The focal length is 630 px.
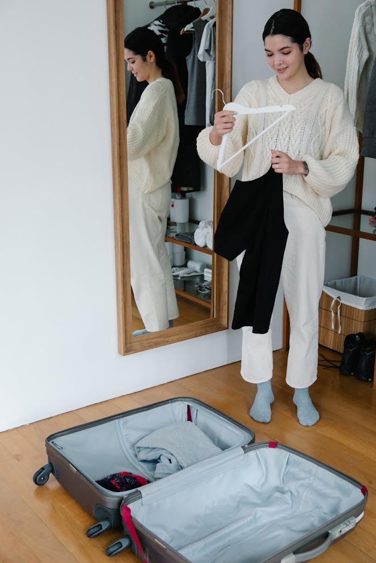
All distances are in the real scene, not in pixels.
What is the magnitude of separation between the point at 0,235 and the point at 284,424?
131cm

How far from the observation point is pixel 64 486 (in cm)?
202

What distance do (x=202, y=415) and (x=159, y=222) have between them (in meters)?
0.79

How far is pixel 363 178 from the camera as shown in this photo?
3285 millimetres

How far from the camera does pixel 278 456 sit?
206 centimetres

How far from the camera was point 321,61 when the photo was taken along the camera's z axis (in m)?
2.96

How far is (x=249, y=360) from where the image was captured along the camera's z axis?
252 centimetres

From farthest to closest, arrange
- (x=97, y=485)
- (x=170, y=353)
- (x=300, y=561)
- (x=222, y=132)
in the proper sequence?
(x=170, y=353), (x=222, y=132), (x=97, y=485), (x=300, y=561)

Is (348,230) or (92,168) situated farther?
(348,230)

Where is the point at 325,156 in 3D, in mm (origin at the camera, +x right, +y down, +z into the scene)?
(497, -453, 2269)

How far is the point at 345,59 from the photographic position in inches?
120

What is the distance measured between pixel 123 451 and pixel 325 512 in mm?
730

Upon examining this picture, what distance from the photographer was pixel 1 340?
7.60 ft

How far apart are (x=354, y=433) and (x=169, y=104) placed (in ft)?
4.83

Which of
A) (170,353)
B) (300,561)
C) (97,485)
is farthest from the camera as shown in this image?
(170,353)

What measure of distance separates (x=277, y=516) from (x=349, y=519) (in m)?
0.26

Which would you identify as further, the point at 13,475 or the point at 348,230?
the point at 348,230

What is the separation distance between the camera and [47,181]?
229cm

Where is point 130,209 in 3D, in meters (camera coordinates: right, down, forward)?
(-0.23, -0.29, 2.49)

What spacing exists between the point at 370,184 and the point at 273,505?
192cm

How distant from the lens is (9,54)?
2.11 m

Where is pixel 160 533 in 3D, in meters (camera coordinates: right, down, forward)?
(-0.08, 0.72, 1.79)

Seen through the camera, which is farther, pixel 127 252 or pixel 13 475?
pixel 127 252
